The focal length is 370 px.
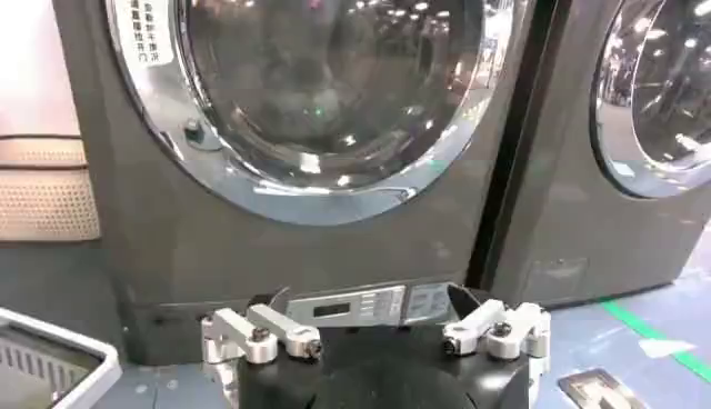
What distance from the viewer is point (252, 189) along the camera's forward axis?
0.533 meters

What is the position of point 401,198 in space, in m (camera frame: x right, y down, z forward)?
(0.078, -0.019, 0.636)

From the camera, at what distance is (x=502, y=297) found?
0.835m

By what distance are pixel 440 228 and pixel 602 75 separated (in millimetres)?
403

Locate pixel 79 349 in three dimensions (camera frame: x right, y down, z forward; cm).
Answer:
(-29.4, 14.9, 38.6)

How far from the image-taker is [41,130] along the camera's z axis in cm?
116.3

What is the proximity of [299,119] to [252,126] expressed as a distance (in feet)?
0.230

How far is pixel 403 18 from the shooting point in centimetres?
55.0

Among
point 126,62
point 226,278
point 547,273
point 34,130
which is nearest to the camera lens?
point 126,62

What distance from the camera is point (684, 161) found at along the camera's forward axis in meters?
0.801

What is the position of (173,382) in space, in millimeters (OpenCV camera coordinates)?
(-307, 291, 611)

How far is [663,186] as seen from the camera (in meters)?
0.815

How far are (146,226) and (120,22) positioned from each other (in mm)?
267

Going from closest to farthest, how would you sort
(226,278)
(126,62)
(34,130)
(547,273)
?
(126,62)
(226,278)
(547,273)
(34,130)

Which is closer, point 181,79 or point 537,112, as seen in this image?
point 181,79

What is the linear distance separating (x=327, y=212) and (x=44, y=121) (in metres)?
1.144

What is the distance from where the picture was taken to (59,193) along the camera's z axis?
884 millimetres

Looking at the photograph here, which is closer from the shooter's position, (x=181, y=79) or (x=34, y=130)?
(x=181, y=79)

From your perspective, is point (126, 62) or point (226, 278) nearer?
point (126, 62)

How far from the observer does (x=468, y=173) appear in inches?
27.62

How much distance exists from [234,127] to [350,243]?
0.281 meters

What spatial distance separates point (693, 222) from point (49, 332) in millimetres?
1347

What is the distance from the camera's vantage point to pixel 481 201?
746 millimetres
